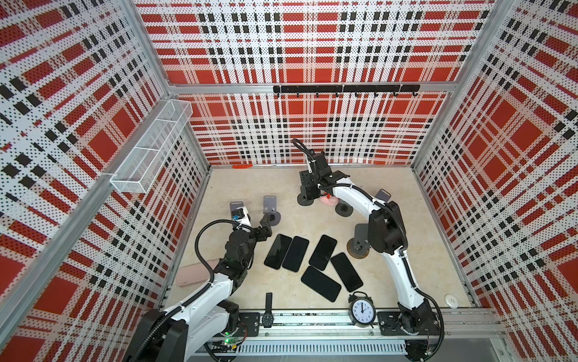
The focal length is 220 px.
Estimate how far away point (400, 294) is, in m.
0.660
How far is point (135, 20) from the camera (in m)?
0.722
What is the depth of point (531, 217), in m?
0.645
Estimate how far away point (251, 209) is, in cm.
105.9
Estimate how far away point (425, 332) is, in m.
0.729
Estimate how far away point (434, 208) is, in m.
1.105
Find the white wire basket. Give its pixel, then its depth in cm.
(136, 173), 69.5 cm
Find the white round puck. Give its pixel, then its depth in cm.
(450, 299), 79.3 cm
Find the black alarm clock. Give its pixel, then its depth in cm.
(361, 309), 75.5 cm
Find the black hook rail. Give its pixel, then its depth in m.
(297, 89), 0.894 m
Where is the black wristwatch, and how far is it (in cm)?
(268, 318), 76.0 cm
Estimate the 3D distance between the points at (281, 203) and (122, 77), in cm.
74.0
